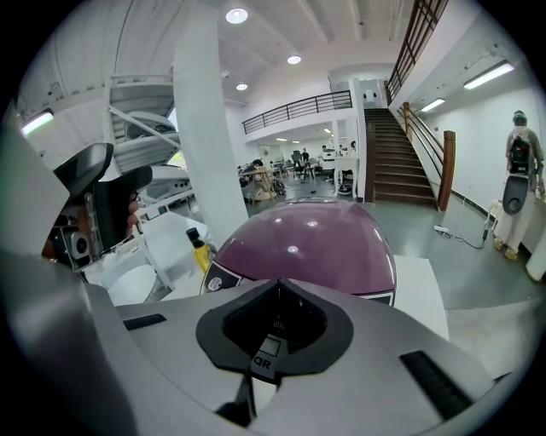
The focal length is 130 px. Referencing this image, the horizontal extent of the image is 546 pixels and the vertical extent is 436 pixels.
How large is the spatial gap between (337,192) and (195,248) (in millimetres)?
2531

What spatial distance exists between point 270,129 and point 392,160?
5734mm

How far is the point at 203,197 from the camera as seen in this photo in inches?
28.27

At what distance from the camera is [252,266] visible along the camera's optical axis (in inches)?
5.40

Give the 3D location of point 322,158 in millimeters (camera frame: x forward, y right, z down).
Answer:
(5061, 1760, -2446)

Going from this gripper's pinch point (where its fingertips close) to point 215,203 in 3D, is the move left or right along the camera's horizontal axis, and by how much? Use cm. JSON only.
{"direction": "left", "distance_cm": 40.2}

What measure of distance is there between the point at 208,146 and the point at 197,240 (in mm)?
603

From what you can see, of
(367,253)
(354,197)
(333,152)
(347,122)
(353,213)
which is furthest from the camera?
(333,152)

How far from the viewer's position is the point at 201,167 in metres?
0.645

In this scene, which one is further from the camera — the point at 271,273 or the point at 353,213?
the point at 353,213

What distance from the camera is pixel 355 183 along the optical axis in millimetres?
2132

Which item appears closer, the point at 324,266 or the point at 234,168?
the point at 324,266

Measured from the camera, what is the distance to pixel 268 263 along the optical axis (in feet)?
0.456

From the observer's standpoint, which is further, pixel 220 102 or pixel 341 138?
pixel 341 138

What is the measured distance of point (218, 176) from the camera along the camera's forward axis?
0.731 m

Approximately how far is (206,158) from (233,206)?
0.352 meters

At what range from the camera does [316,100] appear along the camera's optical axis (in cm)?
446.8

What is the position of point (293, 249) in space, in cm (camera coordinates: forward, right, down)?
(13.9, 1.4, 3.7)

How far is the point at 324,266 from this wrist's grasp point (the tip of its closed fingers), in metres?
0.054

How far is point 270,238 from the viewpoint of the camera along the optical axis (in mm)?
150

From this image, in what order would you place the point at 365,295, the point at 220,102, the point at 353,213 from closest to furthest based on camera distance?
the point at 365,295, the point at 353,213, the point at 220,102

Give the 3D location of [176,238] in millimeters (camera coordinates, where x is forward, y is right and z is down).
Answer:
(1063, -1035, 225)

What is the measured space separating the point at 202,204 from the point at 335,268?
0.856 m

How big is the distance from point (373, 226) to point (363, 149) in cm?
219.6

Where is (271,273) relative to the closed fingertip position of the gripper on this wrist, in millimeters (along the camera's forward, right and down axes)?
(23, -2, 8)

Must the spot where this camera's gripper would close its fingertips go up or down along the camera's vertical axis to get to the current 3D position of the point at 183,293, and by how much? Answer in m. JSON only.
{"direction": "down", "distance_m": 0.214}

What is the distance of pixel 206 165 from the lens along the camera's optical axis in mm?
659
